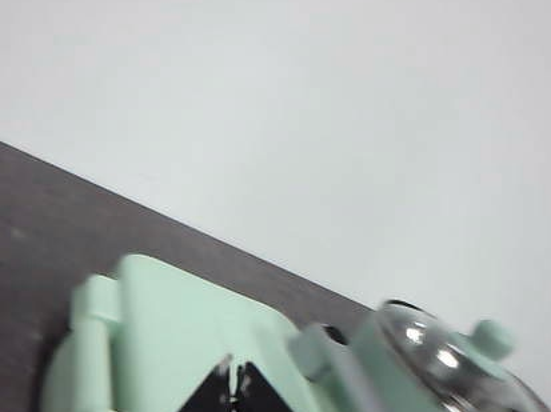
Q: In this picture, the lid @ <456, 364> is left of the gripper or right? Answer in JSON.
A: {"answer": "right"}
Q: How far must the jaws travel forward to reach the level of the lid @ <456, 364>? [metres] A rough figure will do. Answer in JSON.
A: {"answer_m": 0.28}
